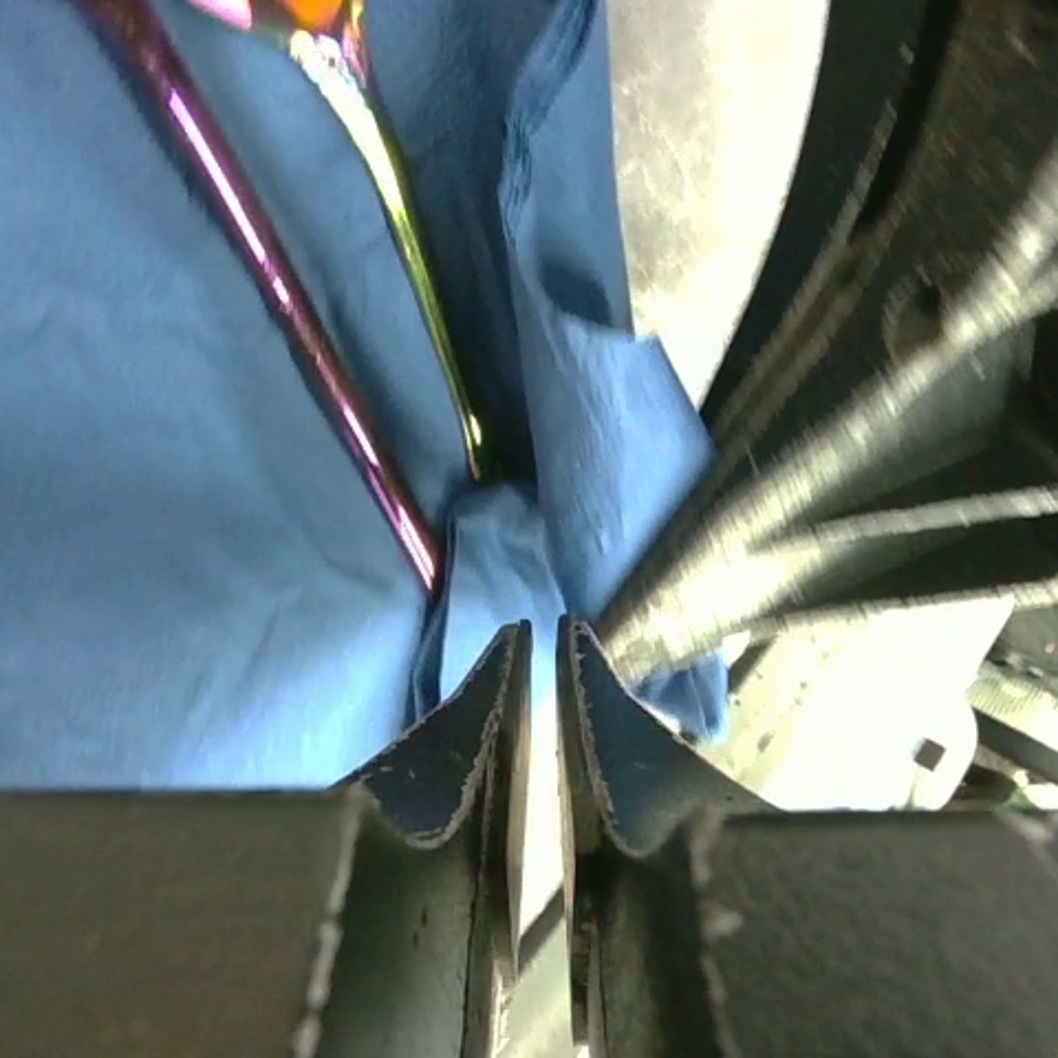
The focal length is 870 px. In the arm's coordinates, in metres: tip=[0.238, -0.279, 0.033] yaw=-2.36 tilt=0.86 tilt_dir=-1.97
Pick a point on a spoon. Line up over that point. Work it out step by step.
Spoon: at (320, 34)
Where the gripper would land: (453, 587)
Gap right in the picture: about -0.013 m
Gap up in the picture: about 0.090 m
Picture right, in the arm's axes = (cos(yaw), sin(yaw)) = (cos(-2.36), sin(-2.36)) = (-0.710, -0.704)
Picture up, in the arm's axes = (-sin(yaw), cos(yaw)) = (0.704, -0.710)
Move = gap right * picture right + gap up * picture up = -0.013 * (-0.710, -0.704) + 0.090 * (0.704, -0.710) = (0.073, -0.055) m
Target = tip + move = (0.238, -0.279) + (0.073, -0.055) = (0.311, -0.334) m
Length of the move = sqrt(0.073^2 + (-0.055)^2) = 0.091 m
Lined up before the move (within 0.02 m)? 0.091 >= 0.02, so no
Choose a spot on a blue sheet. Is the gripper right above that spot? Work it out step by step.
Blue sheet: at (137, 578)
Where the gripper would land: (453, 587)
Gap right in the picture: about -0.052 m
Gap up in the picture: about 0.029 m
Picture right, in the arm's axes = (cos(yaw), sin(yaw)) = (cos(-2.36), sin(-2.36)) = (-0.710, -0.704)
Picture up, in the arm's axes = (-sin(yaw), cos(yaw)) = (0.704, -0.710)
Move = gap right * picture right + gap up * picture up = -0.052 * (-0.710, -0.704) + 0.029 * (0.704, -0.710) = (0.057, 0.016) m
Target = tip + move = (0.238, -0.279) + (0.057, 0.016) = (0.295, -0.263) m
Length of the move = sqrt(0.057^2 + 0.016^2) = 0.059 m
Lined up (within 0.02 m)? 0.059 >= 0.02, so no
